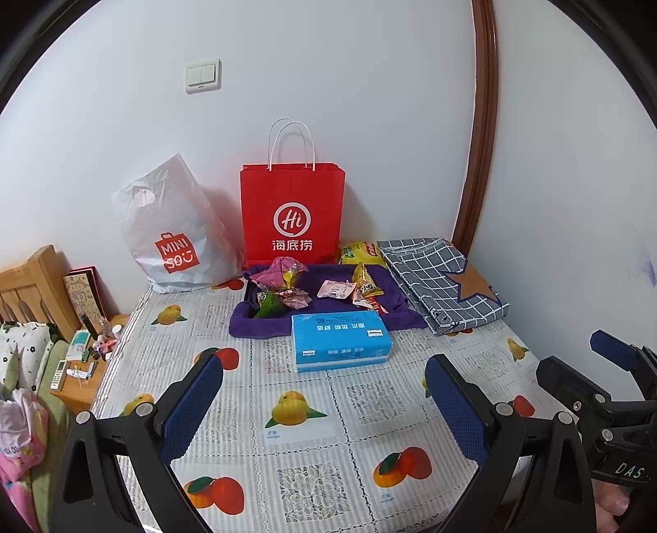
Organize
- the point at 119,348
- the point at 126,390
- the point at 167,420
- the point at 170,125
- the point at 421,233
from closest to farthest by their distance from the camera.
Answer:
the point at 167,420
the point at 126,390
the point at 119,348
the point at 170,125
the point at 421,233

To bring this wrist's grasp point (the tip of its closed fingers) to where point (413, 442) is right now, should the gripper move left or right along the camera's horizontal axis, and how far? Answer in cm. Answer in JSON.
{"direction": "right", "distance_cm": 12.5}

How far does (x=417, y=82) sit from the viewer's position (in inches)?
19.53

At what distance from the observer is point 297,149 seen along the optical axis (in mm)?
566

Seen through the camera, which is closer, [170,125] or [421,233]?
[170,125]

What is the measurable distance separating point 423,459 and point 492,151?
828mm

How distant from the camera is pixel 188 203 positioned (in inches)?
17.30

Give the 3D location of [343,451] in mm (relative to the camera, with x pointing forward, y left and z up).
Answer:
(278, -24, -218)

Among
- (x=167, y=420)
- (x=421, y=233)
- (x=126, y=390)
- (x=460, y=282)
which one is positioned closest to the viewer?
(x=167, y=420)

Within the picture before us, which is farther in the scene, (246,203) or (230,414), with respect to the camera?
(246,203)

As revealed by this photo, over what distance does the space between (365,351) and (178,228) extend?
17.33 inches

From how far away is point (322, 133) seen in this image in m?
0.555

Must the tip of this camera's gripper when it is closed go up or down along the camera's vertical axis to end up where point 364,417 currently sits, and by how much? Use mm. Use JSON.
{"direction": "down", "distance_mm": 154}

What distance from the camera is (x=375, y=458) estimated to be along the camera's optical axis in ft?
0.885

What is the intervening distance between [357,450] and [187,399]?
0.939 ft

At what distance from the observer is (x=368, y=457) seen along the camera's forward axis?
0.892 ft

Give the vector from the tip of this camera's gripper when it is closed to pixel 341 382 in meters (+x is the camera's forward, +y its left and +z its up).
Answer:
(0.251, -0.027, -0.121)

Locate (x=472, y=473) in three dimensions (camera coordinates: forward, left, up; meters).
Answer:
(0.233, -0.207, -0.264)

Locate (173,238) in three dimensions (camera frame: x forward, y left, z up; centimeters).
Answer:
(47.3, 32.8, 10.1)

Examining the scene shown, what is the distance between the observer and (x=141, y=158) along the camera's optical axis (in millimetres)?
469

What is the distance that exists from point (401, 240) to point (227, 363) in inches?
22.67

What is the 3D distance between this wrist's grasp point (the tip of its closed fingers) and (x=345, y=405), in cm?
26.0

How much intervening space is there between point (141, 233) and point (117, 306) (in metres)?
0.472

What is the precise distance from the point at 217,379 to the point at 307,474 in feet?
0.798

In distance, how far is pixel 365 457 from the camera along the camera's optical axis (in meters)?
0.271

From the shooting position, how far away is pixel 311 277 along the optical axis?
0.627m

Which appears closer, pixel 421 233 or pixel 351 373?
pixel 351 373
